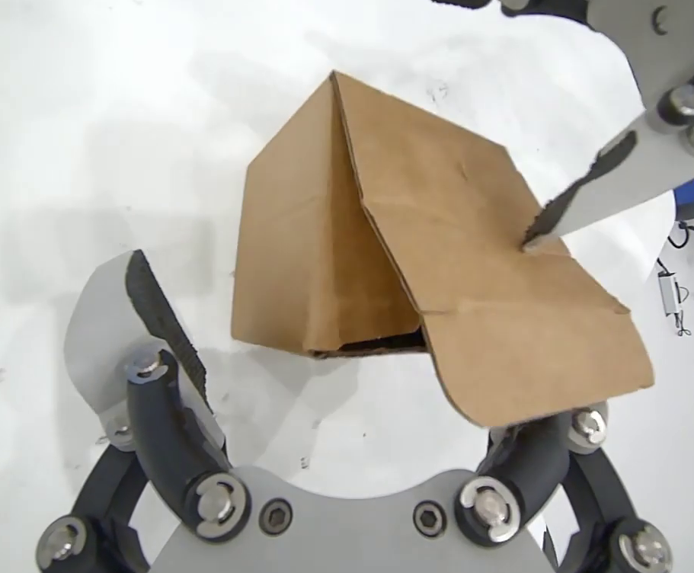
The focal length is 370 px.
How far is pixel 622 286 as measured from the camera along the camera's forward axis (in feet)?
1.21

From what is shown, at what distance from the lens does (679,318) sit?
7.423 feet

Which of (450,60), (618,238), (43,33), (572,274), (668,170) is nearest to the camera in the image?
(668,170)

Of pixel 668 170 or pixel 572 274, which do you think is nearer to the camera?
pixel 668 170

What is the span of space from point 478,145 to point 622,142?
47 mm

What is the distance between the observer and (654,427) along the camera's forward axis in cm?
196.6

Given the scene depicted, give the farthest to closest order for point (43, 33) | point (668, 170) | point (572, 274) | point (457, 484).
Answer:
point (43, 33), point (572, 274), point (668, 170), point (457, 484)

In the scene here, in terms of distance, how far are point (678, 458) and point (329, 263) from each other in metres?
3.08

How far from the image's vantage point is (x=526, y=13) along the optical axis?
12.9cm

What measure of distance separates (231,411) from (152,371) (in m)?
0.09

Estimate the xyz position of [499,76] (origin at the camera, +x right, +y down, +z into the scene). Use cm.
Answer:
(12.6, -17.4, 28.6)

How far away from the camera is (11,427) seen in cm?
11.9

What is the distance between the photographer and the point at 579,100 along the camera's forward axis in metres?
0.36

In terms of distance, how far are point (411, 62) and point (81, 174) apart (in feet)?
0.68

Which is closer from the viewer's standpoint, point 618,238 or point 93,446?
point 93,446

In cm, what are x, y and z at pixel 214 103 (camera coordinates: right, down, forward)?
(-6.2, -8.5, 16.3)

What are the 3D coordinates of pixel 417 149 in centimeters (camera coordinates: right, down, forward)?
(2.1, -4.0, 10.4)

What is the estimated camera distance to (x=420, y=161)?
0.10 metres

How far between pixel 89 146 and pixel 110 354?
4.07 inches

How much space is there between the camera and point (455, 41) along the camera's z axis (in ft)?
0.86

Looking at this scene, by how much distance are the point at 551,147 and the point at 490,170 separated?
25.5 centimetres

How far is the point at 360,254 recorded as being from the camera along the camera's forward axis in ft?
0.32

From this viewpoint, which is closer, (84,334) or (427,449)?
(84,334)
